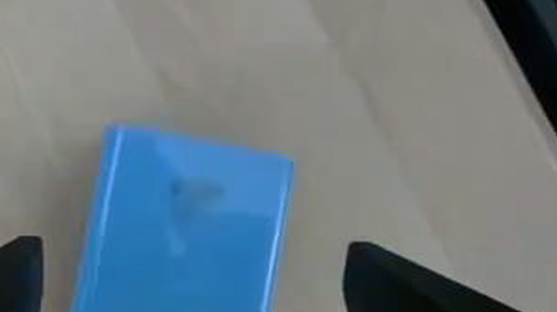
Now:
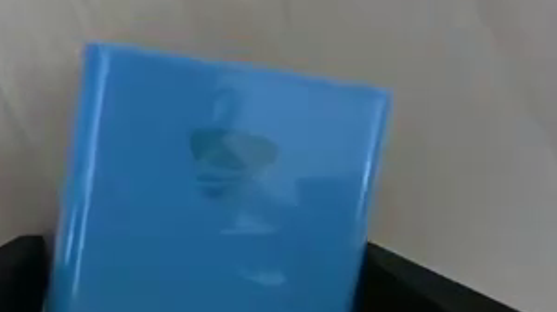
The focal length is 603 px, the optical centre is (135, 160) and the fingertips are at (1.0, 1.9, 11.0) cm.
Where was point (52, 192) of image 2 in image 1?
[77, 222]
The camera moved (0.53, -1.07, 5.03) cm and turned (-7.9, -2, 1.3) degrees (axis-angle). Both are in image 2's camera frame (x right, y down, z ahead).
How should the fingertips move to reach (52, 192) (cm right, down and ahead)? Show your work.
In image 1: (77, 222)
Lens distortion: small
Without the rotation = (77, 222) rotated by (7.9, 2, -1.3) degrees = (99, 140)
Parallax in y = 140 - 192 = -52 px
Pixels from centre = 140 - 160 = -20 px
Depth = (focal length * move down - pixels from centre * move ahead) / parallax = (603 * (-1.07) - (-20) * 5.03) / (-52) = (-645.21 - (-100.6)) / (-52) = -544.61 / (-52) = 10.5 cm
Right of the camera = (x - centre x) * depth / focal length = (52 - 135) * 10.5 / 603 = -1.4 cm
Down from the camera = (y - centre y) * depth / focal length = (192 - 160) * 10.5 / 603 = 0.6 cm
From the fingertips = (right, down, depth) - fingertips = (-1.4, 0.6, 10.5) - (1.0, 1.9, 11.0) = (-2.4, -1.3, -0.5) cm
If I closed now, would that point be between the fingertips? maybe
